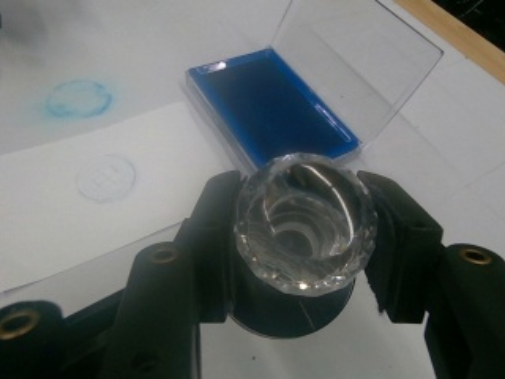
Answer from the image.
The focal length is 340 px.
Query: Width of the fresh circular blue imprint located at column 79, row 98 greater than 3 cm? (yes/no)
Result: Yes.
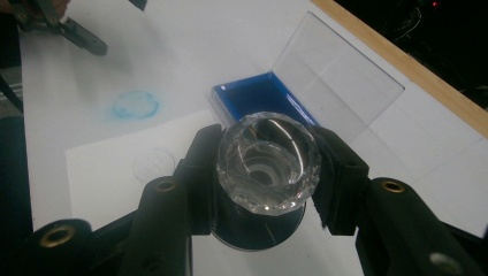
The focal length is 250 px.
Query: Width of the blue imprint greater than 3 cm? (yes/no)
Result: Yes.
